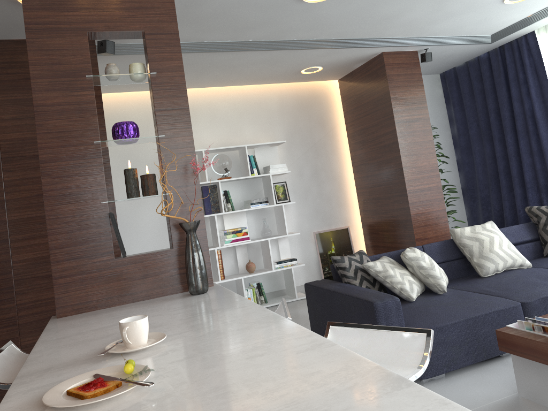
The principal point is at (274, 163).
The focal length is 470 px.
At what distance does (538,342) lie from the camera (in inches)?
83.5

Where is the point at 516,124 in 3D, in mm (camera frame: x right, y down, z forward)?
(2815, -446, 5496)

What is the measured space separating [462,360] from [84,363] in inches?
86.1

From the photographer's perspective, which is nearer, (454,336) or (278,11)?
(454,336)

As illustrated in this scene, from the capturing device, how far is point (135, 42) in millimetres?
3759

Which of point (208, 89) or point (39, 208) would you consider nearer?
point (39, 208)

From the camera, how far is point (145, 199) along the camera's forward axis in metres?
5.19

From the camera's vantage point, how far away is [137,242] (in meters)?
5.11

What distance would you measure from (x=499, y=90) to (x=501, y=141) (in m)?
0.62

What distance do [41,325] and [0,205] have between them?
858mm

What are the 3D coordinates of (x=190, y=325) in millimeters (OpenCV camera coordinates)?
(-283, 553, 1610)

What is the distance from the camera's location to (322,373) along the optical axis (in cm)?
100

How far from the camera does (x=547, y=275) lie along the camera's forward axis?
3.40 m

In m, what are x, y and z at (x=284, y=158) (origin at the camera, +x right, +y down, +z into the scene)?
(0.13, -0.06, 5.81)

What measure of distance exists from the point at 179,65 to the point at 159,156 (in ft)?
1.60

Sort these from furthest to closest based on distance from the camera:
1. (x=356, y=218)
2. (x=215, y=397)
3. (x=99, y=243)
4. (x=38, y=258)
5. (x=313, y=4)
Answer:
(x=356, y=218), (x=313, y=4), (x=38, y=258), (x=99, y=243), (x=215, y=397)

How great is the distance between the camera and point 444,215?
16.7ft

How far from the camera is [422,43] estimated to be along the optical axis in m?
5.00

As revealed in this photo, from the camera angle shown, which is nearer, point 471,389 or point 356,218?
point 471,389

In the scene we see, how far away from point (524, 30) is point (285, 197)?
3.21 metres

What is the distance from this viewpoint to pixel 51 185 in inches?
86.3

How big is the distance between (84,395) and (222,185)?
4470 millimetres

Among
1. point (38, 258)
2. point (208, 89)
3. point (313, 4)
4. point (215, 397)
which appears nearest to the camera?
point (215, 397)
